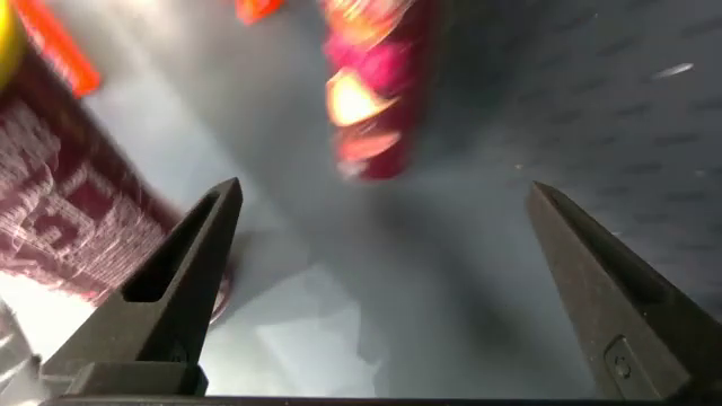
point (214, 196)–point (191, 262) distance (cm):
2.8
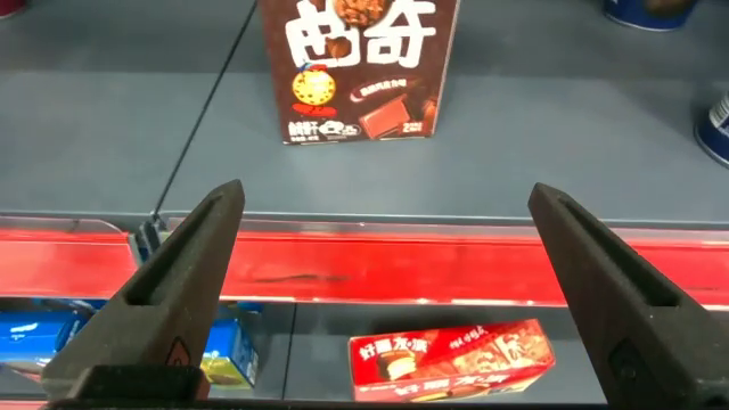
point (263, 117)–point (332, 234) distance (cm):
10.6
